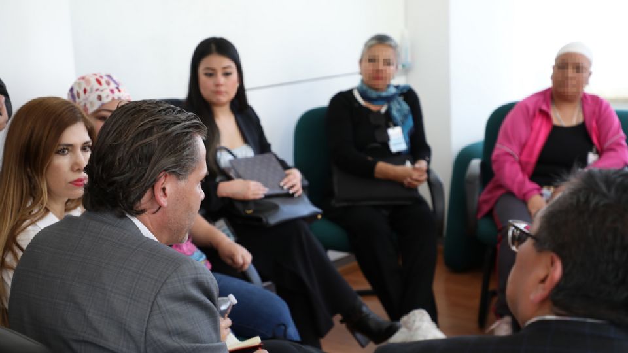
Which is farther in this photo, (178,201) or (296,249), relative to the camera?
(296,249)

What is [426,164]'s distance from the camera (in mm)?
3924

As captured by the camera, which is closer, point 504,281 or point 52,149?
point 52,149

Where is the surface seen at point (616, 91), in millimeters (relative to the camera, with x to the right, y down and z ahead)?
(2002, -565, 4930)

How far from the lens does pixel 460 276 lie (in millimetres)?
4703

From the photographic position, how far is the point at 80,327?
1.47 m

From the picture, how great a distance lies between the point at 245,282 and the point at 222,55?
45.3 inches

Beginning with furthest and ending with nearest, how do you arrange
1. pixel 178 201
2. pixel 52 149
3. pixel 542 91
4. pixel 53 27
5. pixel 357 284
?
1. pixel 357 284
2. pixel 542 91
3. pixel 53 27
4. pixel 52 149
5. pixel 178 201

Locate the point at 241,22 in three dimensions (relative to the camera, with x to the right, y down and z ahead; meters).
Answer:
(-0.40, -0.85, 4.09)

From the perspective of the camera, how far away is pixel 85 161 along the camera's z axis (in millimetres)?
2342

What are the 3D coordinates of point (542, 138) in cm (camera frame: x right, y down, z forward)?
(118, -19, 386)

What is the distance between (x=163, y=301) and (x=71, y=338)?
0.68 ft

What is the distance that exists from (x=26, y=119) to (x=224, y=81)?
1235 millimetres

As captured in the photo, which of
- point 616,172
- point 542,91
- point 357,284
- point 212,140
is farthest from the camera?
point 357,284

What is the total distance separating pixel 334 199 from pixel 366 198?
0.17 meters

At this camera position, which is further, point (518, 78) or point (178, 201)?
point (518, 78)

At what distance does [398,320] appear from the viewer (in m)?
3.70

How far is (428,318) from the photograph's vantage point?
346 cm

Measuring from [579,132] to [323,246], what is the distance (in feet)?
4.75

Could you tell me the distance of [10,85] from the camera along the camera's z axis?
8.79 feet

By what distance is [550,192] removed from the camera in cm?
377

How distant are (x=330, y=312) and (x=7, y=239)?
160 cm

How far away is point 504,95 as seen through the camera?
5242 millimetres
